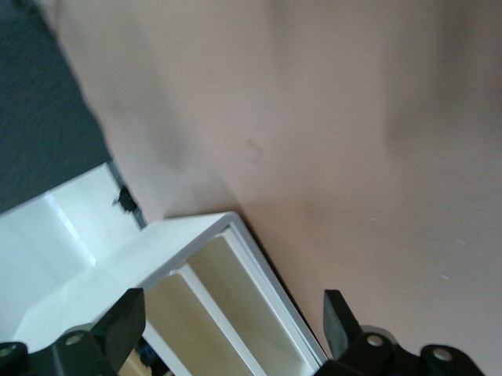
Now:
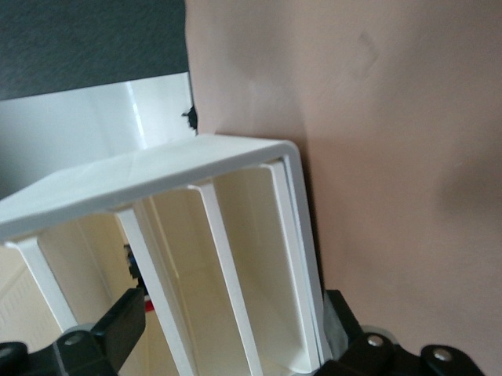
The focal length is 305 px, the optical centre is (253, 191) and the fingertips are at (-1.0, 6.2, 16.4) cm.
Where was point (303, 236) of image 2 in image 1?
[268, 276]
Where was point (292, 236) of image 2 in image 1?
[259, 279]
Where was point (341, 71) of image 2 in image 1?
[244, 161]
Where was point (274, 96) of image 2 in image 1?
[204, 182]
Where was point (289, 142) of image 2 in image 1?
[230, 212]
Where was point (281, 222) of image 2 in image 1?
[247, 271]
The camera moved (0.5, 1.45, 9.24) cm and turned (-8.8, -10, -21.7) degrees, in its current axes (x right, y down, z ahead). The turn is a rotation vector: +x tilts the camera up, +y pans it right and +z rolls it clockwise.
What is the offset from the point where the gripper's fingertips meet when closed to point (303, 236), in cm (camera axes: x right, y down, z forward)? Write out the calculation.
Same point in image 1: (268, 276)
Lens distortion: small
Without the rotation = (268, 276) rotated by (8.8, 10, 21.7) degrees = (296, 239)
Parallax in x = 296 - 303 = -7 px, too small to triangulate
Estimated depth ~ 29.6 cm
Right of the camera = (x - centre x) * depth / focal length = (303 - 253) * 29.6 / 305 = 4.9 cm
Down from the camera = (y - centre y) * depth / focal length = (236 - 191) * 29.6 / 305 = 4.4 cm
Offset = (right, down, depth) - fingertips = (4.9, 4.4, 29.6) - (-1.0, 6.2, 16.4) = (5.9, -1.8, 13.2) cm
Between the fingers? no
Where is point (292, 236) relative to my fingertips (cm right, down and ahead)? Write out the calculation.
Same point in image 1: (259, 279)
Lens distortion: small
Without the rotation = (259, 279) rotated by (8.8, 10, 21.7) degrees = (287, 238)
Parallax in x = 287 - 292 = -5 px, too small to triangulate
Estimated depth ~ 29.9 cm
Right of the camera = (x - centre x) * depth / focal length = (292 - 253) * 29.9 / 305 = 3.8 cm
Down from the camera = (y - centre y) * depth / focal length = (236 - 191) * 29.9 / 305 = 4.4 cm
Offset = (right, down, depth) - fingertips = (3.8, 4.4, 29.9) - (-1.0, 6.2, 16.4) = (4.8, -1.8, 13.5) cm
Between the fingers? no
